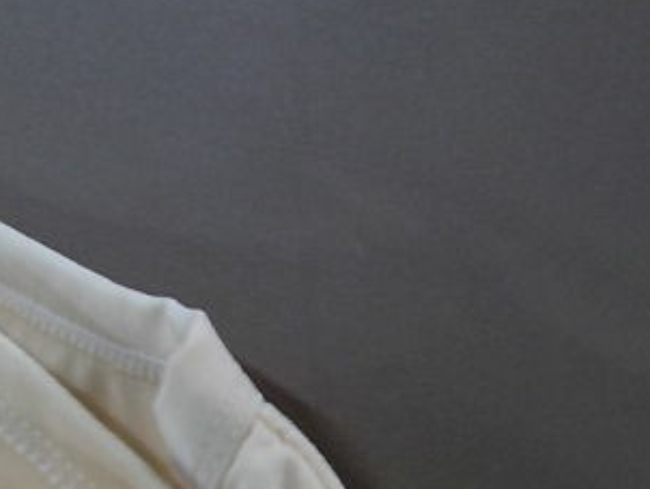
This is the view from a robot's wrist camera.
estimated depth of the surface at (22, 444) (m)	0.20
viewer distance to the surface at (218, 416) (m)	0.20
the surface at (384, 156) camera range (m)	0.21
